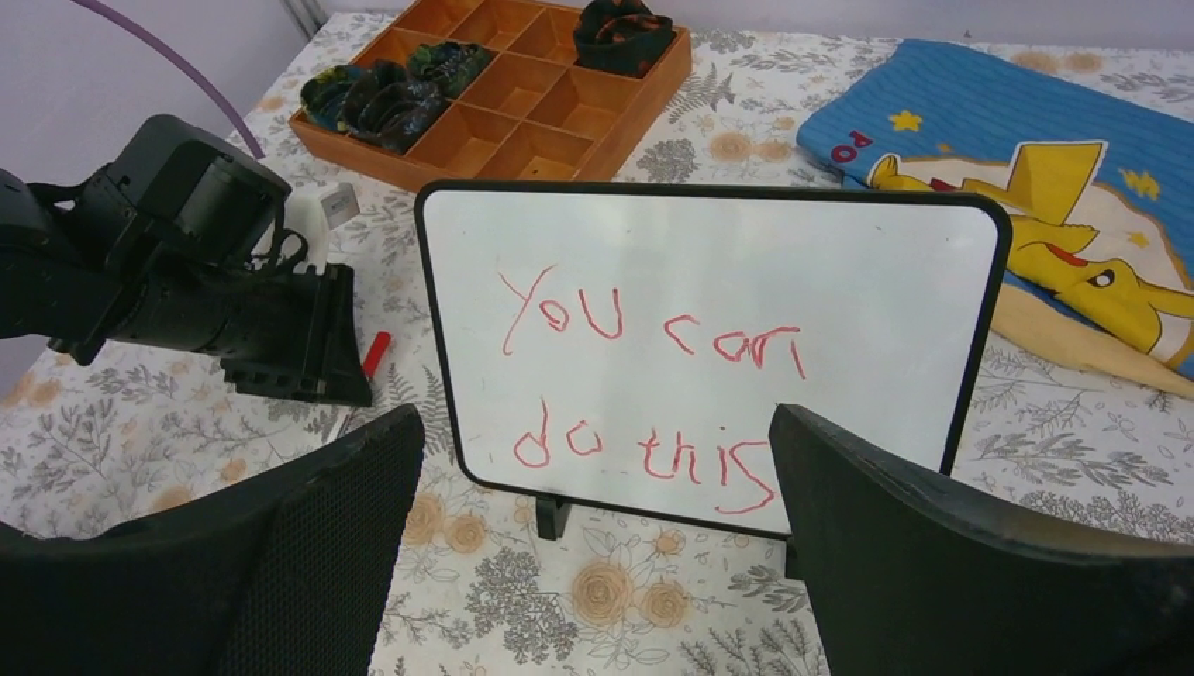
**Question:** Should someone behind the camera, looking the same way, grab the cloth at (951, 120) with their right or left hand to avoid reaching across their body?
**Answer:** Right

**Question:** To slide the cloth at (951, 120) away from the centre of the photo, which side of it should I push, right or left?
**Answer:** Left

